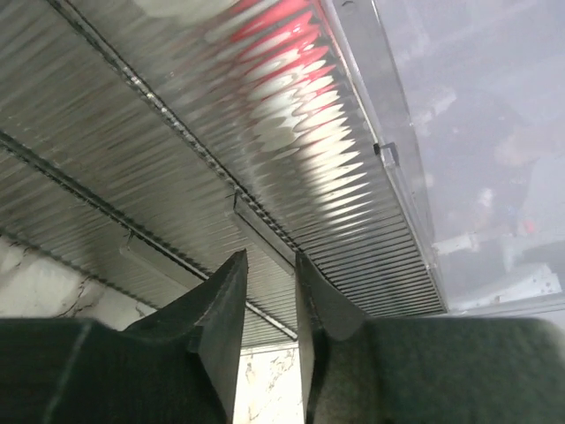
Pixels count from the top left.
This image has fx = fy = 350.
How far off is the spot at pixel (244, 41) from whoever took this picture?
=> The camera is 7.8cm from the spot at pixel (244, 41).
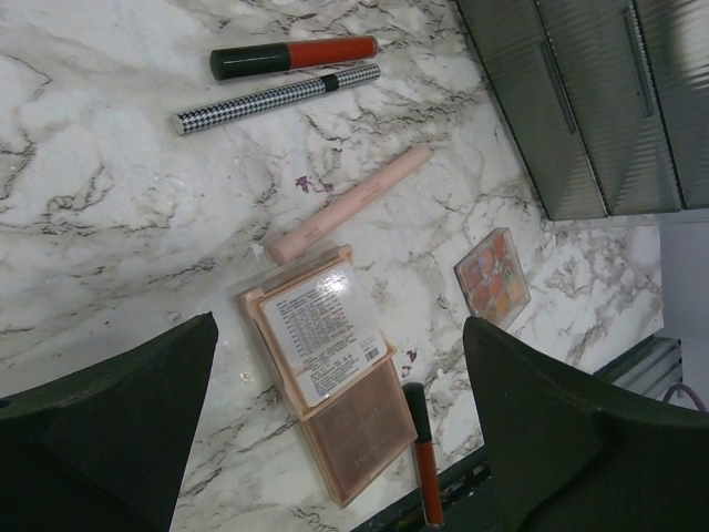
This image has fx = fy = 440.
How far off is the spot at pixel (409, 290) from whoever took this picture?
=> The camera is 29.2cm from the spot at pixel (409, 290).
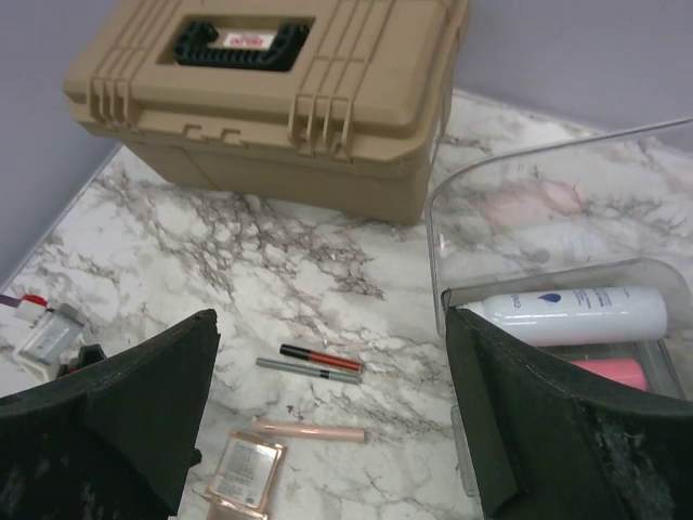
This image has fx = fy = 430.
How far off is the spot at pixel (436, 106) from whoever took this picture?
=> The camera is 40.0cm from the spot at pixel (436, 106).
